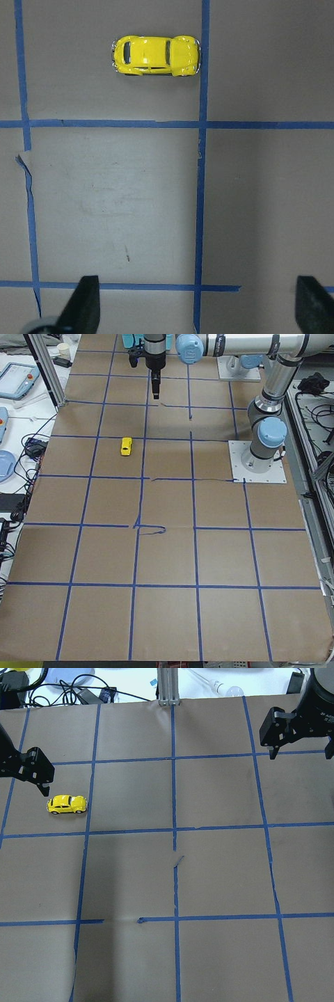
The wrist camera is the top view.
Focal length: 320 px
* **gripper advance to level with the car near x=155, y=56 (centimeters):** 25.4
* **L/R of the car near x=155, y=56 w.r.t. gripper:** left
